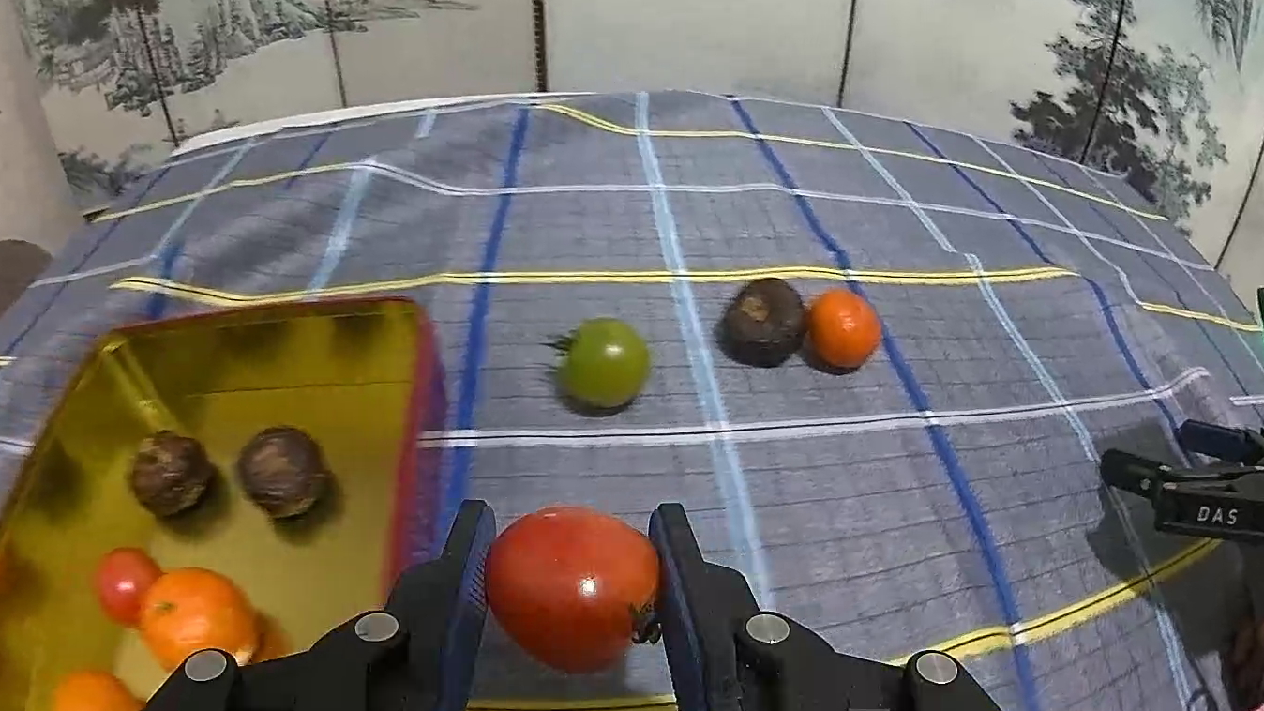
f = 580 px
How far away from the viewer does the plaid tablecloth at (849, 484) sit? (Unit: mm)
205 millimetres
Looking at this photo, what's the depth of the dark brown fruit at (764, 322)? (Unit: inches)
9.7 inches
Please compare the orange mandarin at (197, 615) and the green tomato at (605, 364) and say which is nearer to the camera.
The orange mandarin
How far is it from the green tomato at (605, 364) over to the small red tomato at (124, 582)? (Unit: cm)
20.2 centimetres
